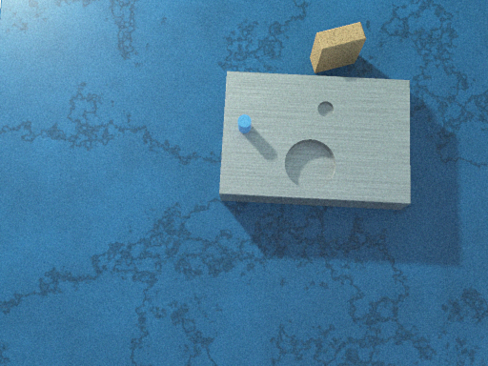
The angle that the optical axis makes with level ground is 79 deg.
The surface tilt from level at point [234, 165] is 0 deg.
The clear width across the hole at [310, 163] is 0.046 m.
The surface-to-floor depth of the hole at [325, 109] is 0.006 m.
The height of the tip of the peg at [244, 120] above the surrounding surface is 0.018 m.
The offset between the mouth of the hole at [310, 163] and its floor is 0.010 m.
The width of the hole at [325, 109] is 0.015 m.
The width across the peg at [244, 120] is 0.012 m.
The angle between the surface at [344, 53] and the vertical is 0 deg.
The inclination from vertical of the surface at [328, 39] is 90 deg.
